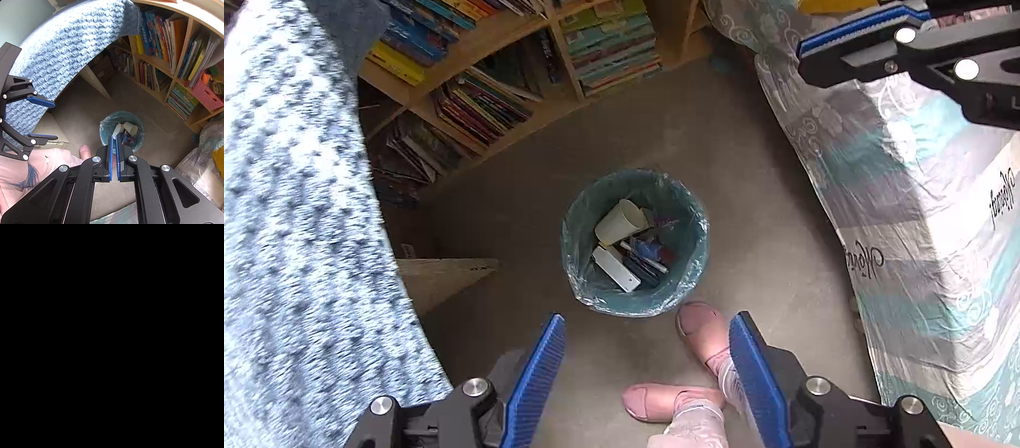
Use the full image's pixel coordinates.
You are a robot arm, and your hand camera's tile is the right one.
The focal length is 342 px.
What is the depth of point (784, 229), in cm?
84.7
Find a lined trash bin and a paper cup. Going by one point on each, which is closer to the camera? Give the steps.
Lined trash bin: at (690, 249), depth ≈ 60.3 cm
Paper cup: at (618, 221), depth ≈ 69.5 cm
Comparison: 60.3 < 69.5
Answer: lined trash bin
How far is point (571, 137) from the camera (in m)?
0.840
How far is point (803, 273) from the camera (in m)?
0.840
